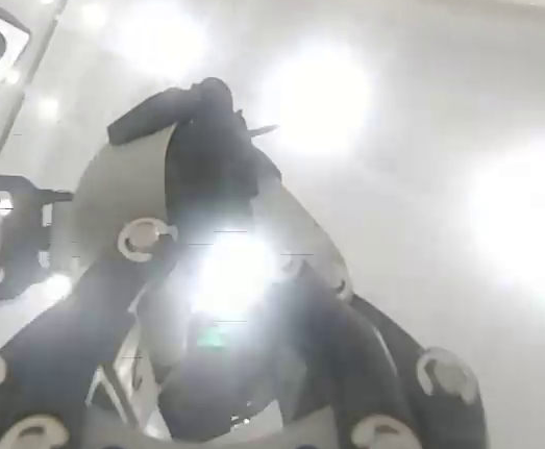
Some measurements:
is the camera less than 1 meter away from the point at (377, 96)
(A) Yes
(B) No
(B)
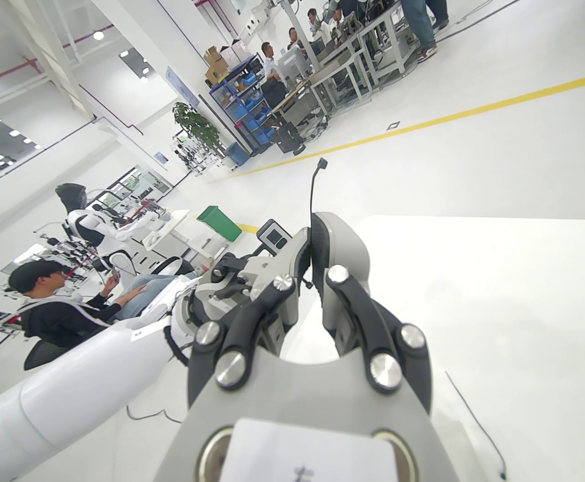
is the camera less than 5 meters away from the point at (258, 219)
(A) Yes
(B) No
(A)
